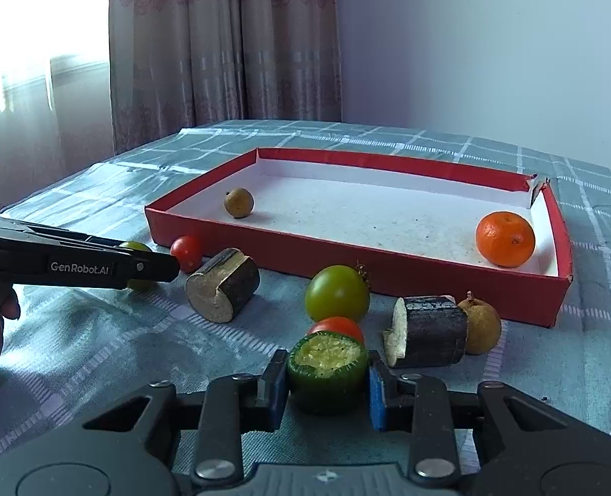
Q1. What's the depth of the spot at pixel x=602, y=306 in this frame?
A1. about 194 mm

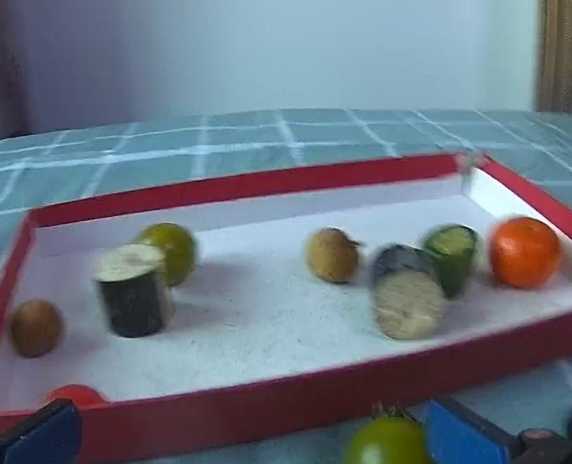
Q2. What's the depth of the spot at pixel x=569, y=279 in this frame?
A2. about 281 mm

